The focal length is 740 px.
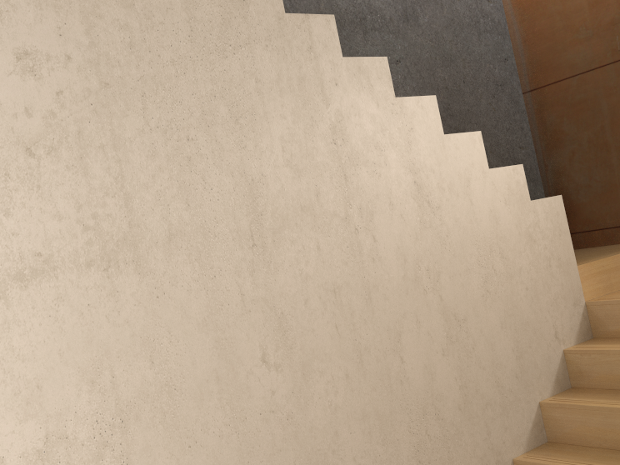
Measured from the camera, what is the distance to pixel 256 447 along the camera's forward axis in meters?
2.54

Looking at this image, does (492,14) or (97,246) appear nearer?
(97,246)

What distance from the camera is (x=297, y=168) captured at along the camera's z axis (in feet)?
9.19

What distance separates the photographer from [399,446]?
2.92 meters

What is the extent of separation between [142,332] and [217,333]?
0.27m

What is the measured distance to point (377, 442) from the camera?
2.86 metres

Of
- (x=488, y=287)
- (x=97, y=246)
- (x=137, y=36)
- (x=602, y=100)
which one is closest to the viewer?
(x=97, y=246)

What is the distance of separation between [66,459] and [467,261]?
1.88 m

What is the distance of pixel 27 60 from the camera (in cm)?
223

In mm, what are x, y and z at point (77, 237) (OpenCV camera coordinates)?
(-723, 15, 2256)

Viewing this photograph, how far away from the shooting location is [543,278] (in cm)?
359

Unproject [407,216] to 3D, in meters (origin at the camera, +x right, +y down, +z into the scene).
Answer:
(0.40, -0.07, 3.11)

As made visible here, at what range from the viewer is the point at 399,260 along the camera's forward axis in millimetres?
3050

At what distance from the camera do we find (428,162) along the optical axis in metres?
3.23

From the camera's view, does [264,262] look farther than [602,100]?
No

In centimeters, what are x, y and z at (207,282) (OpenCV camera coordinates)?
(-35, 17, 251)

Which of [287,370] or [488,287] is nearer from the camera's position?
[287,370]

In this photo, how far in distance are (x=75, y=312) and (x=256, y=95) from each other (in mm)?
1045

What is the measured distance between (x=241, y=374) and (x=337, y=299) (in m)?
0.51

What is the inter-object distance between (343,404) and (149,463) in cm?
79

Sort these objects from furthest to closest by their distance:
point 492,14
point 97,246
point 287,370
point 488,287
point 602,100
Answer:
1. point 492,14
2. point 602,100
3. point 488,287
4. point 287,370
5. point 97,246

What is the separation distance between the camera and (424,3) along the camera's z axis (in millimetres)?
4563

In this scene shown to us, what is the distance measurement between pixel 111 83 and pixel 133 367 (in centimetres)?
93
